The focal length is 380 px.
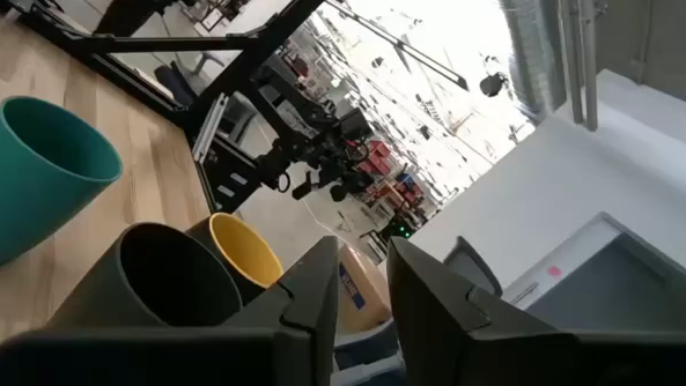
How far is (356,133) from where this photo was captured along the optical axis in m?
0.928

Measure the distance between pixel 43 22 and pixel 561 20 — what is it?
9.592ft

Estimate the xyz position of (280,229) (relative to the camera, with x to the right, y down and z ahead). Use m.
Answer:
(-0.631, 0.366, 3.768)

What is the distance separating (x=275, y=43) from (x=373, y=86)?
15.006ft

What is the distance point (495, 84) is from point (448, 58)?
2.309ft

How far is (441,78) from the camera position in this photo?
483.8 centimetres

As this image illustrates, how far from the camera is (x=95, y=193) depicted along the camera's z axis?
0.251 m

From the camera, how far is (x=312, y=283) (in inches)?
2.93

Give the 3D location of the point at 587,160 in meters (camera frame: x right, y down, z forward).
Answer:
(2.084, -0.282, 3.221)

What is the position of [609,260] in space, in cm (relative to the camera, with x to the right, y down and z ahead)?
(218.0, 55.5, 309.7)

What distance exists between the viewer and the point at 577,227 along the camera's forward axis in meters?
3.083

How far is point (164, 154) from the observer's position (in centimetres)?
61.3

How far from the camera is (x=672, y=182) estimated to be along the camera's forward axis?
112.56 inches

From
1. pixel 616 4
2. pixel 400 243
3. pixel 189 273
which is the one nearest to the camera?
pixel 400 243

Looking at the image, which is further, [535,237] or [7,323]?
[535,237]

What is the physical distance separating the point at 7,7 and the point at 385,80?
483.4cm

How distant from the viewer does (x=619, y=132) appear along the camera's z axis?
3.162 meters

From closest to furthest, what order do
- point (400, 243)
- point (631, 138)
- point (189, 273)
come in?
1. point (400, 243)
2. point (189, 273)
3. point (631, 138)

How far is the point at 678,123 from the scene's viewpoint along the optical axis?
2.973 meters

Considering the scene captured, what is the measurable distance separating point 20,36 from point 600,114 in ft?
12.794

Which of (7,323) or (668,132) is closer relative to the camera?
(7,323)

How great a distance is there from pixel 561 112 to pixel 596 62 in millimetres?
801
